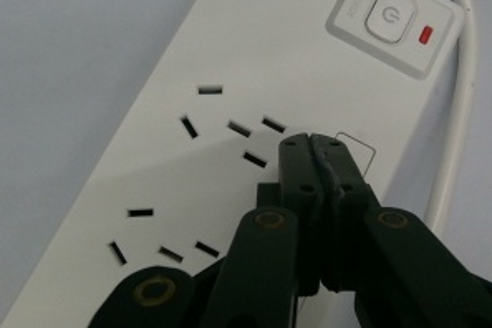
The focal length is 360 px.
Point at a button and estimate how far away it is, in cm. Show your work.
Pixel: (393, 9)
Edges: (372, 7), (406, 24)
Span in the image = √((406 − 372)² + (24 − 7)²) = 38 px
Real span ≈ 1.3 cm
Depth = focal length × real span ÷ span in the image = 360 × 1.3 ÷ 38 = 12.3 cm
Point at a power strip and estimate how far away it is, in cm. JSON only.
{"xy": [310, 48], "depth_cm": 11.9}
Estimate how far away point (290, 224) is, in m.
0.071
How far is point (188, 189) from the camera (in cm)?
11.1
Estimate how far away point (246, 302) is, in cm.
5.3
